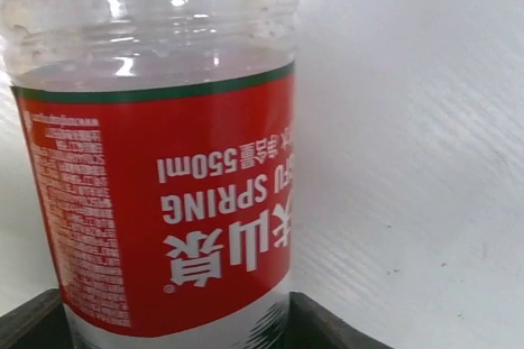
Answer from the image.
Operator: What's the smooth red label's width, in centimeters?
Robot: About 5.8 centimetres.
Operator: So how far away from us is the smooth red label in this picture, in centimeters?
Robot: About 9.5 centimetres.
